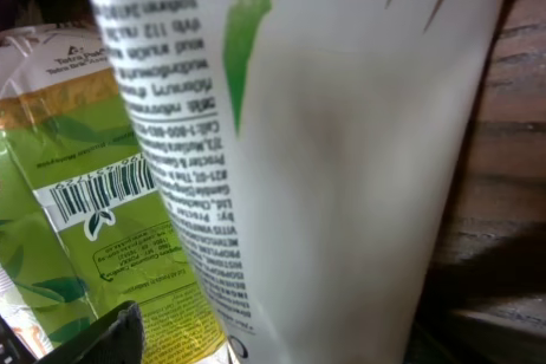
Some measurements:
- the tube near (297, 76) left-right offset: right by 0.4 centimetres
- the tube near (297, 76) observed depth: 4.8 centimetres
